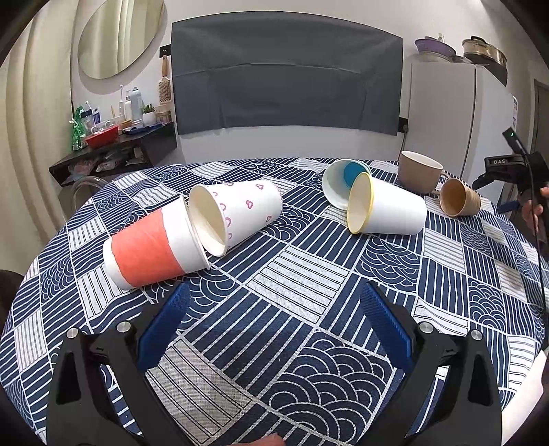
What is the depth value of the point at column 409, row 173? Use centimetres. Approximately 35.3 centimetres.
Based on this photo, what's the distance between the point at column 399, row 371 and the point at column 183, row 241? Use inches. Approximately 7.9 inches.
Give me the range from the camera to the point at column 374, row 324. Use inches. Approximately 3.5 inches.
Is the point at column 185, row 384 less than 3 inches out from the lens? No.
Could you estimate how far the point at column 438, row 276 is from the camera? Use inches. Approximately 7.3 inches.
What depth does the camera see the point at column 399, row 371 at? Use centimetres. Approximately 11.0 centimetres.
